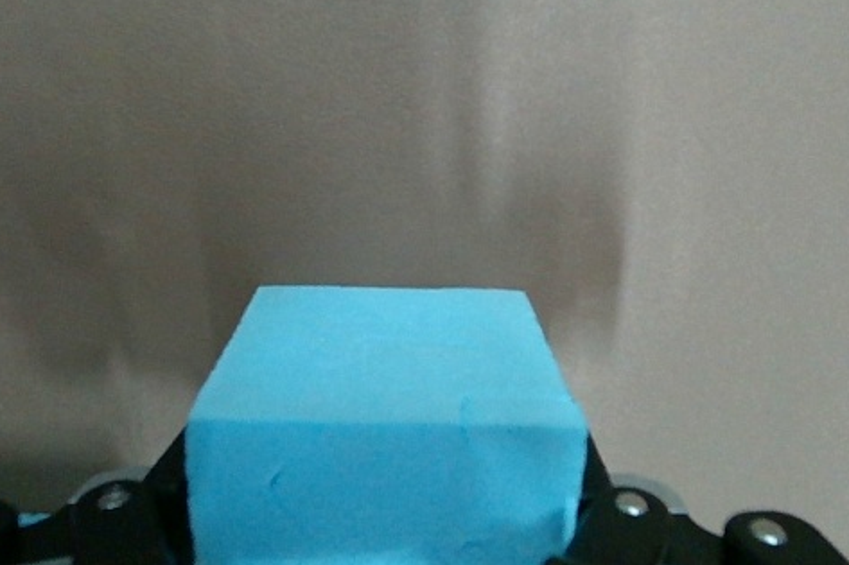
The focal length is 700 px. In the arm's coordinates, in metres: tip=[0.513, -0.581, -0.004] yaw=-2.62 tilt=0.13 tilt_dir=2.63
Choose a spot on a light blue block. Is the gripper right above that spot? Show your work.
Light blue block: at (388, 438)
Where the gripper would land: (392, 440)
Offset right in the image ≈ 0.000 m
Offset up in the image ≈ 0.037 m
Image right, in the arm's axes = (cos(yaw), sin(yaw)) = (cos(-2.62), sin(-2.62)) = (-0.867, -0.498)
Image up, in the arm's axes = (-sin(yaw), cos(yaw)) = (0.498, -0.867)
Move = offset right · image right + offset up · image up = 0.000 · (-0.867, -0.498) + 0.037 · (0.498, -0.867) = (0.018, -0.032) m
Goal = tip + move = (0.513, -0.581) + (0.018, -0.032) = (0.531, -0.613) m
Distance to move = √(0.018² + (-0.032)²) = 0.037 m
Lined up (within 0.02 m)? 0.037 ≥ 0.02, so no
